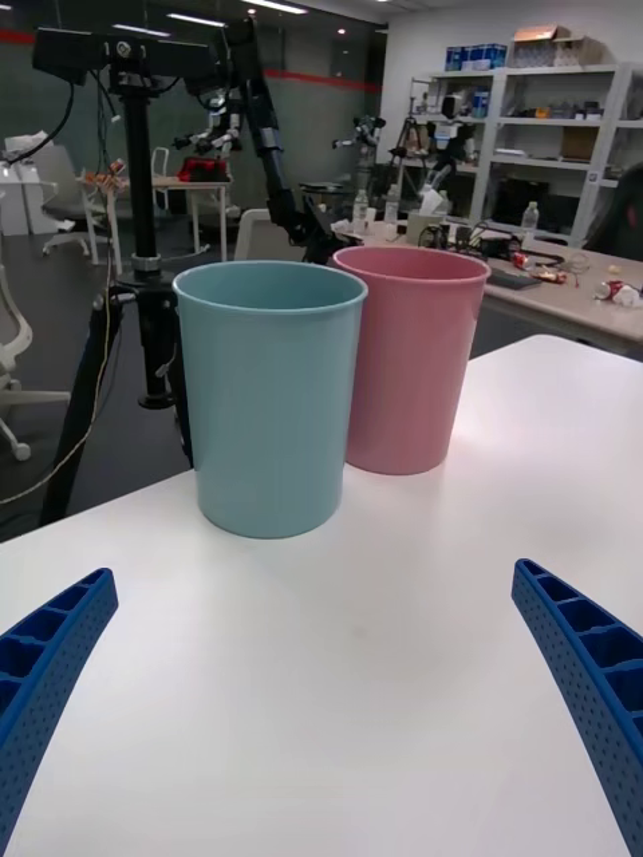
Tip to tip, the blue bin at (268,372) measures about 0.27 m.
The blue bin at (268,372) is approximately 0.14 m in width.
